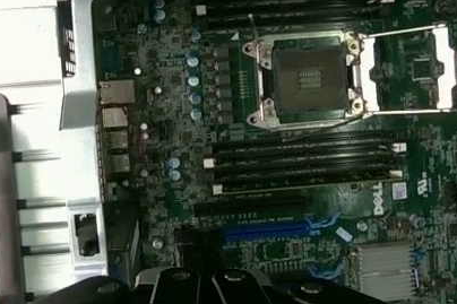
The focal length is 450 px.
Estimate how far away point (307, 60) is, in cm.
34.9
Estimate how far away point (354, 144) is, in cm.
35.1
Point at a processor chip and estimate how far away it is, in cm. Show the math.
Pixel: (311, 77)
Opposite edges: (274, 81), (347, 76)
Span in the image = √((347 − 274)² + (81 − 76)²) = 73 px
Physical span ≈ 5.7 cm
Depth = focal length × physical span ÷ span in the image = 450 × 5.7 ÷ 73 = 35.1 cm
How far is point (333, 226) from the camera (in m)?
0.355
